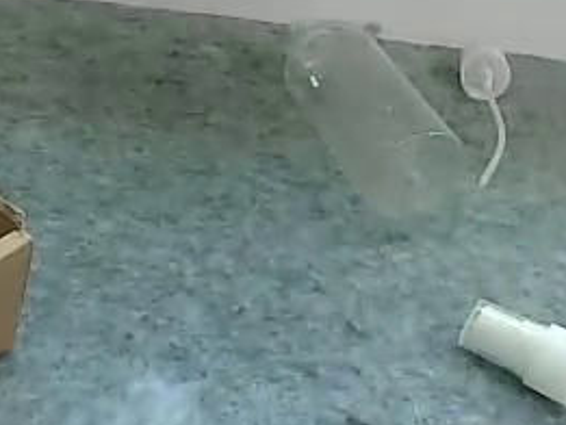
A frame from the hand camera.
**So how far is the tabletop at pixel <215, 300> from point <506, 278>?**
roughly 10.8 centimetres

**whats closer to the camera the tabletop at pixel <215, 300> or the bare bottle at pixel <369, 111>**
the tabletop

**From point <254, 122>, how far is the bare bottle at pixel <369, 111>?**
roughly 5.3 centimetres

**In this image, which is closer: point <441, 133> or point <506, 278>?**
point <506, 278>

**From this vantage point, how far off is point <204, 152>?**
roughly 36.5 centimetres

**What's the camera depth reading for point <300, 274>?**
roughly 32.2 centimetres

